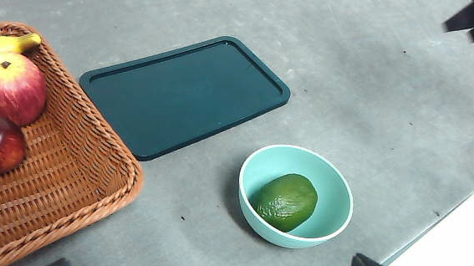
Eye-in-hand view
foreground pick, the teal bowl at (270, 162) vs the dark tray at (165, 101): the teal bowl
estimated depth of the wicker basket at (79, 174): 40.9 cm
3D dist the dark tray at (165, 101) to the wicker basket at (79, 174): 16.1 cm
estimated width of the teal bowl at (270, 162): 12.0 cm
